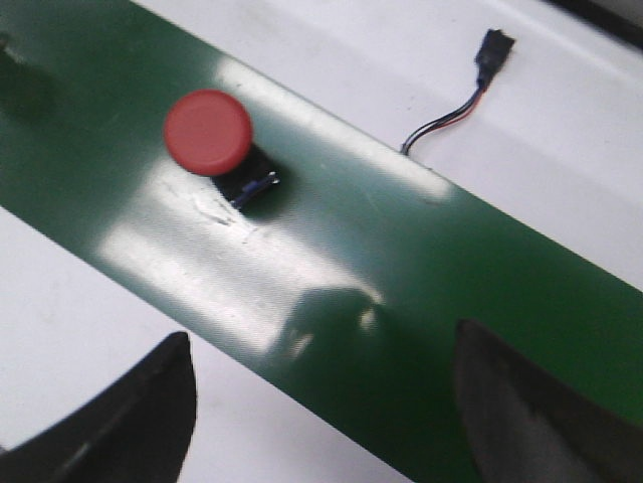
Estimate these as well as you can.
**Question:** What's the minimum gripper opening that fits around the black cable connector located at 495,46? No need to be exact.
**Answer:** 2 cm

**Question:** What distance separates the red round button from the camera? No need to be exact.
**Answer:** Roughly 16 cm.

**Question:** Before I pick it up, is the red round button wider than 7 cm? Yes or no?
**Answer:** No

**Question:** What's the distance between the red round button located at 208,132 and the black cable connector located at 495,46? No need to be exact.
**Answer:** About 26 cm, straight-line.

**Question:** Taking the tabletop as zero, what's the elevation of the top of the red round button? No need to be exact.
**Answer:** It reaches 19 cm.

